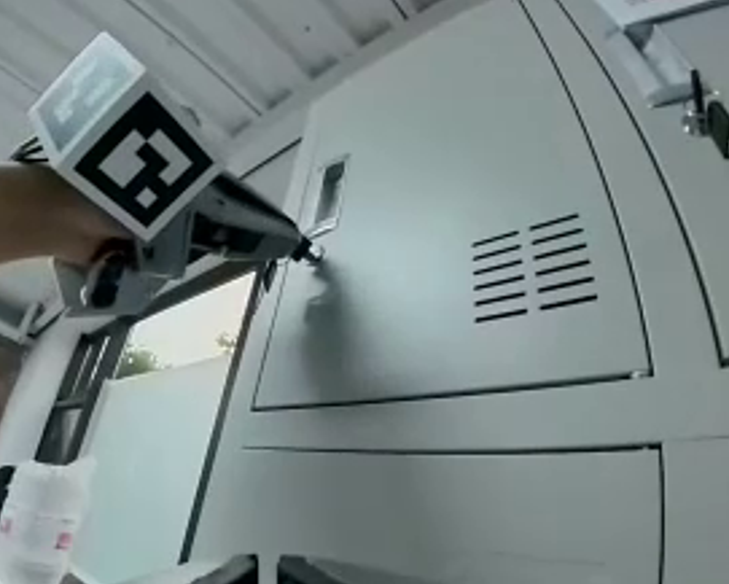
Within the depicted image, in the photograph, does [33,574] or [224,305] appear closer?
[33,574]

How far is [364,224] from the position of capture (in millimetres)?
352

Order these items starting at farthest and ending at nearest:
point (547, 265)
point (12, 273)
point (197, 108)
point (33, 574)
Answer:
point (12, 273) → point (197, 108) → point (33, 574) → point (547, 265)

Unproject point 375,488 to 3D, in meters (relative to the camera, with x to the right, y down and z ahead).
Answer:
(0.010, 0.110, 0.215)

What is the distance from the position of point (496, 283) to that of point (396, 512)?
5.63 inches

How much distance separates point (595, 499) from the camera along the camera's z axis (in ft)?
0.518

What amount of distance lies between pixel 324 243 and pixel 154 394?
2073 millimetres

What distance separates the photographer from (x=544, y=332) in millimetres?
214

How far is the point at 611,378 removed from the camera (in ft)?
0.604

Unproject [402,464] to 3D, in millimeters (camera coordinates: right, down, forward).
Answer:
(24, 94, 216)

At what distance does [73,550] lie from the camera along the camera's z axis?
95.0cm

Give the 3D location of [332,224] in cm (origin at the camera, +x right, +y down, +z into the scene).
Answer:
(-2.9, -6.2, 37.9)

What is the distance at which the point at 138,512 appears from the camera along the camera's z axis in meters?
1.526

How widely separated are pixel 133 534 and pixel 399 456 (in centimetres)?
193.7

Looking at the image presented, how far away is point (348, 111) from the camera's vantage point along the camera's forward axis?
1.594ft

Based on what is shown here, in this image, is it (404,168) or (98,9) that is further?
(98,9)

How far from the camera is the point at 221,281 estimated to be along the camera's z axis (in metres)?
2.242

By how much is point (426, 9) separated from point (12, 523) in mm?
2239

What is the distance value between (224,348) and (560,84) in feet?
6.026

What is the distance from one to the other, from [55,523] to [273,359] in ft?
4.100

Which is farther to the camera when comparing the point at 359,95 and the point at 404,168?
the point at 359,95

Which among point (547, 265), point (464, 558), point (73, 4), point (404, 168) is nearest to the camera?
point (464, 558)

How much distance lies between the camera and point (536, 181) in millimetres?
271
